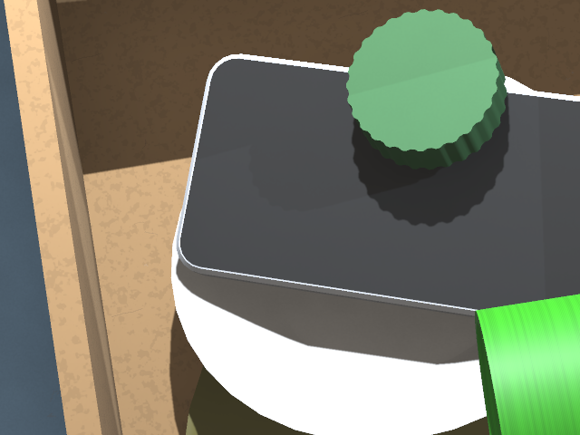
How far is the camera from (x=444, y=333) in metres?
0.787

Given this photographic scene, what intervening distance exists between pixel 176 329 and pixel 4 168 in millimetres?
88

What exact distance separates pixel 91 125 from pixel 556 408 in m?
0.295

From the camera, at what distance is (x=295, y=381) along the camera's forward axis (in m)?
0.779

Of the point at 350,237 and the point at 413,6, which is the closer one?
the point at 350,237

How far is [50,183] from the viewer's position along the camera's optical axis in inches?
26.49

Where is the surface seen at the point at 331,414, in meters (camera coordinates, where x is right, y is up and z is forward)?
(0.013, -0.064, 0.765)

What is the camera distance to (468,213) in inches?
30.27

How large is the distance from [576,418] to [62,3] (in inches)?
13.09

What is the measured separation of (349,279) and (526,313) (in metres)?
0.145

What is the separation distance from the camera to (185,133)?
856 mm

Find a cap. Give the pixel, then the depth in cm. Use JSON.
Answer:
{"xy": [427, 89], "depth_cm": 76.1}

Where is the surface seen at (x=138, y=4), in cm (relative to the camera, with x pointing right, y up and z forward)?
(-5.6, 7.8, 87.2)

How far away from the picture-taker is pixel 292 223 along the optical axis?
0.784 meters

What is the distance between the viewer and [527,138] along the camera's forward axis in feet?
2.520

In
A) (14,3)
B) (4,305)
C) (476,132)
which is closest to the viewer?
(14,3)

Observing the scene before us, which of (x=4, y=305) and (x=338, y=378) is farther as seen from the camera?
(x=4, y=305)

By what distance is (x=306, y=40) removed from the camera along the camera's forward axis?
2.847 ft
